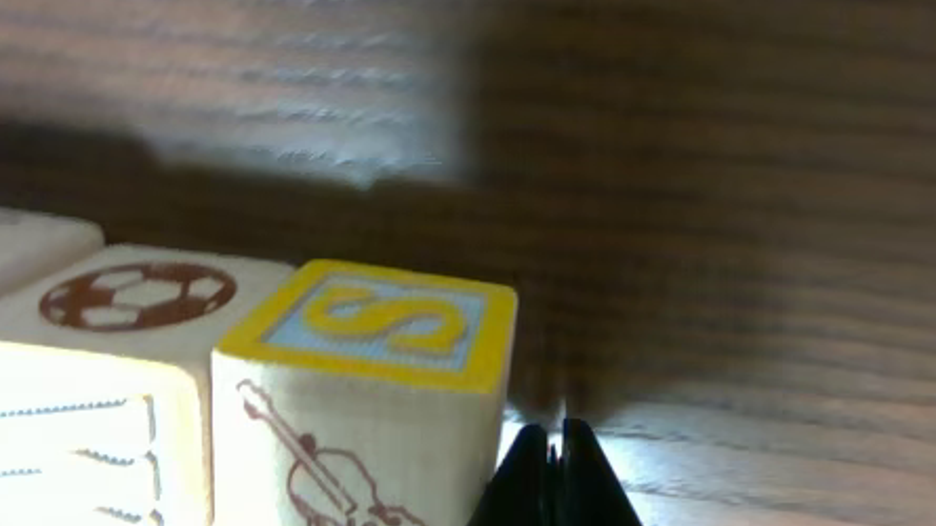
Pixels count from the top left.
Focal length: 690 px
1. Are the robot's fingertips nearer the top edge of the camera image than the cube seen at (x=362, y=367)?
No.
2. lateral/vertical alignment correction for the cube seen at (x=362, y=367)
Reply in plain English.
About 0.7 inches to the left and 1.1 inches up.
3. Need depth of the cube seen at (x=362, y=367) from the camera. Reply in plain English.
Roughly 2.9 inches.
